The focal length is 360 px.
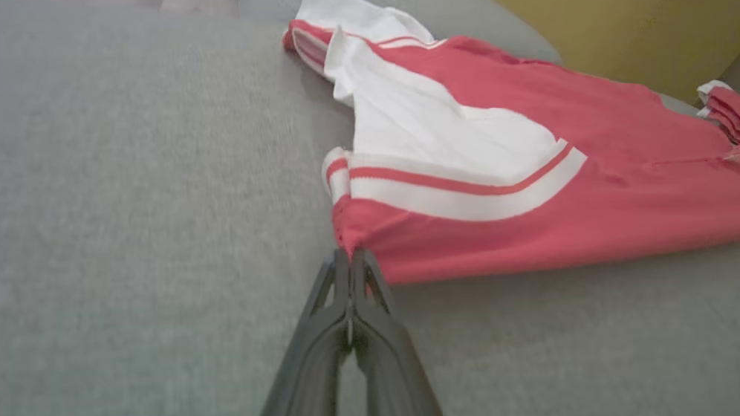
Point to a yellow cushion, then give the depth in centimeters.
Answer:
[600, 7], 69.6 centimeters

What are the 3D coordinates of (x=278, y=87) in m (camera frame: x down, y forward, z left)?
(-0.071, 0.215, 0.054)

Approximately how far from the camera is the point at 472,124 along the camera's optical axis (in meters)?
0.210

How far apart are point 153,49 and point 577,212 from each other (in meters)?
0.254

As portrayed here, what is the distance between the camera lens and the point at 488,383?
0.394ft

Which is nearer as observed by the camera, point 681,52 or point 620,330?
point 620,330

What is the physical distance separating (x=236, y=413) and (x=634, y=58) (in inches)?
33.00

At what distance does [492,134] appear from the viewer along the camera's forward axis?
20.7cm

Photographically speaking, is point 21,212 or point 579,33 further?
point 579,33

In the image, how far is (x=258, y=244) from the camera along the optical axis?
131 mm

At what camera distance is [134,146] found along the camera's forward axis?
14.9 centimetres

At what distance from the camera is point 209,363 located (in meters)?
0.099

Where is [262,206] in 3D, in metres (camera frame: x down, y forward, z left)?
(-0.001, 0.144, 0.043)

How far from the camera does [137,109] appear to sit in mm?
168

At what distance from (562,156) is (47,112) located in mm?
251

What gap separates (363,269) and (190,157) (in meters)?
0.102

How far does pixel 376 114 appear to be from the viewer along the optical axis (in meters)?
0.183

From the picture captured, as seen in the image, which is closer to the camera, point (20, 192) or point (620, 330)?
point (20, 192)
